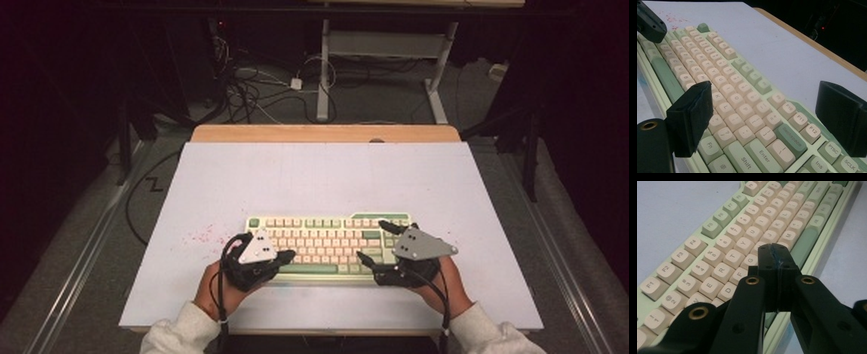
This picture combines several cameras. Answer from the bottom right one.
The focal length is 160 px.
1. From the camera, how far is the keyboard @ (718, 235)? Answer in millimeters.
around 185 mm
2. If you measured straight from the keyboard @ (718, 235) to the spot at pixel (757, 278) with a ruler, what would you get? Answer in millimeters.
around 122 mm
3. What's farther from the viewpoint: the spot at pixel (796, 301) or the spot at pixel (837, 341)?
the spot at pixel (796, 301)
